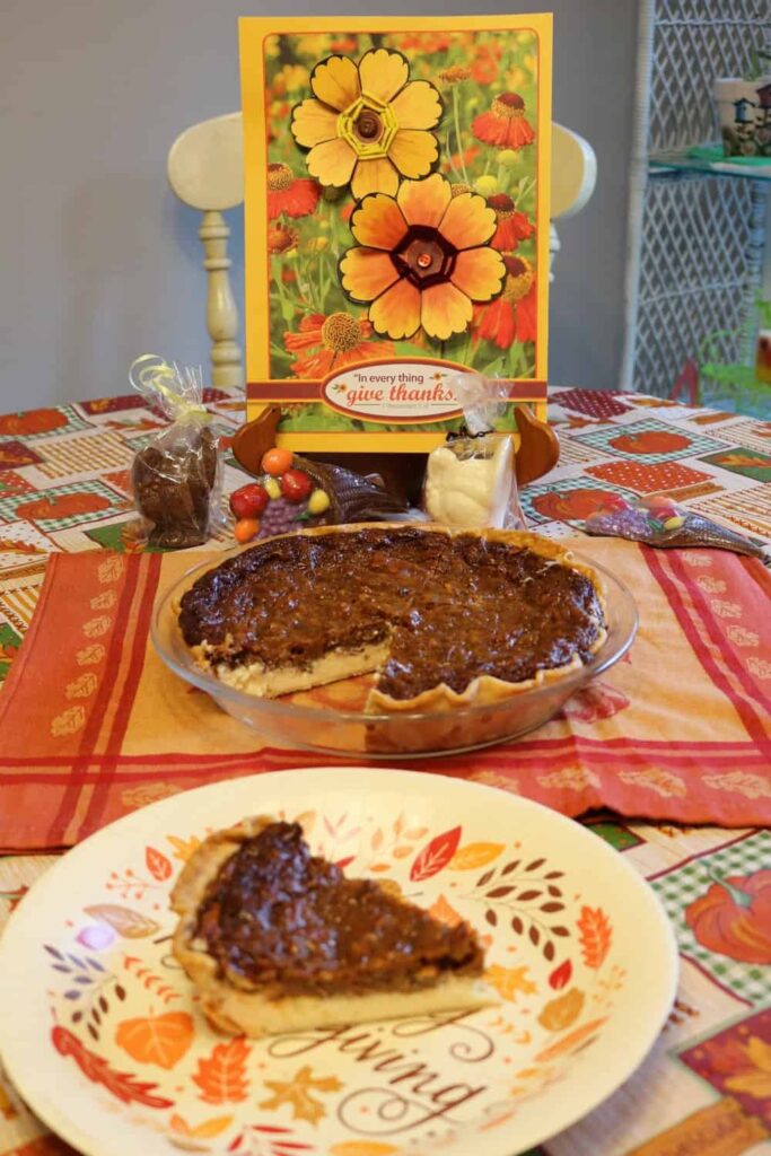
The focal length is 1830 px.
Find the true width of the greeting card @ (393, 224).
My estimate is 193 mm.

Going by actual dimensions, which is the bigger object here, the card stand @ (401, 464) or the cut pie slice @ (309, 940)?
The card stand is larger.

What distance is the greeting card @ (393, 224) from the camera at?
1178 mm from the camera.

